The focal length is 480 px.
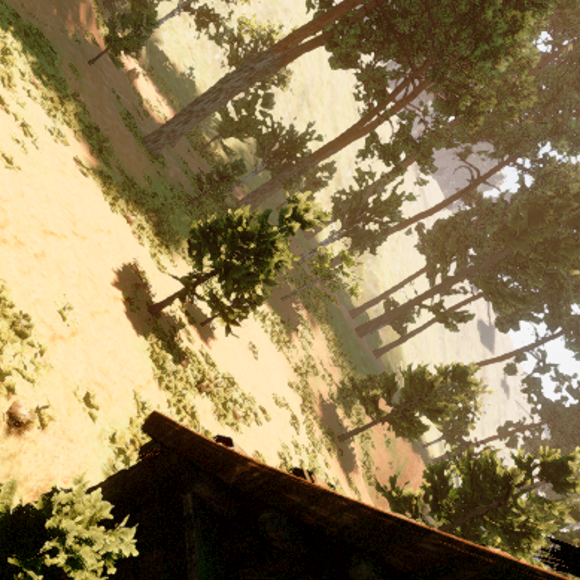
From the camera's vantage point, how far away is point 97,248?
13643 millimetres

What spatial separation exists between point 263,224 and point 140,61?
2348cm

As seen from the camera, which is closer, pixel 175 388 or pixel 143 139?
pixel 175 388

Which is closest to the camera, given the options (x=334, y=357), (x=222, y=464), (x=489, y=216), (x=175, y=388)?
(x=222, y=464)

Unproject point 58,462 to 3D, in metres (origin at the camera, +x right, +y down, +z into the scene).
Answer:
(-3.85, 2.89, 7.41)

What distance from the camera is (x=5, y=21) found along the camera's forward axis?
48.6ft

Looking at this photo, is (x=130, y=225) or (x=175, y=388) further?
(x=130, y=225)

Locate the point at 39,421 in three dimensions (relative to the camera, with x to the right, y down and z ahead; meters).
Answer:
(-4.09, 2.15, 7.23)

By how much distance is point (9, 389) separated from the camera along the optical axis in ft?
21.9

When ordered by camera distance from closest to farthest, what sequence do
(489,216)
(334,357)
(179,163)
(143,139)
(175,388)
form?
(175,388) → (143,139) → (179,163) → (334,357) → (489,216)

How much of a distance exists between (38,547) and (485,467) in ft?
60.5

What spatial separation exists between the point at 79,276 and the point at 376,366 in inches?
1461

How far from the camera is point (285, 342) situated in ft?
94.6

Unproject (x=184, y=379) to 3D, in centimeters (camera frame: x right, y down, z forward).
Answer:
(-325, 272, 1406)

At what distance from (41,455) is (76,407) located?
138 centimetres

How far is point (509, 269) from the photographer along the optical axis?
146 ft

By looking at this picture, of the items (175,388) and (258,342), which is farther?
(258,342)

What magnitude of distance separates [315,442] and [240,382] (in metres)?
6.14

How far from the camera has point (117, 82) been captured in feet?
78.1

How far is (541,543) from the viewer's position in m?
16.5

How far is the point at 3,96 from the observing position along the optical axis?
1244cm

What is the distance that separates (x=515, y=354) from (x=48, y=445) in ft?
169

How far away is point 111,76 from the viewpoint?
23.1 metres
